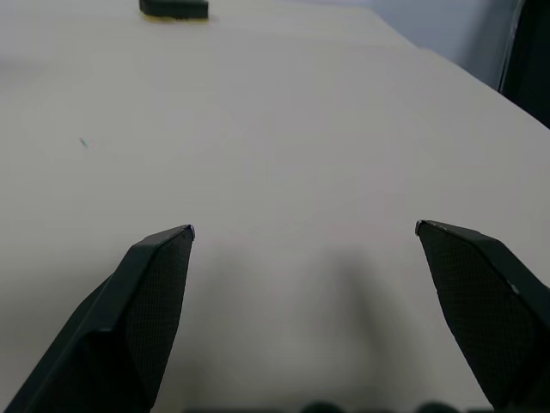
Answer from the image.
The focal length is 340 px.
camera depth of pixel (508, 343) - 0.06m
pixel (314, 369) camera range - 0.10m
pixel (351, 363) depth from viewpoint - 0.11m
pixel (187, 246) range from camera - 0.10m
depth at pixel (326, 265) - 0.13m
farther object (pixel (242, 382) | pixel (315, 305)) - pixel (315, 305)
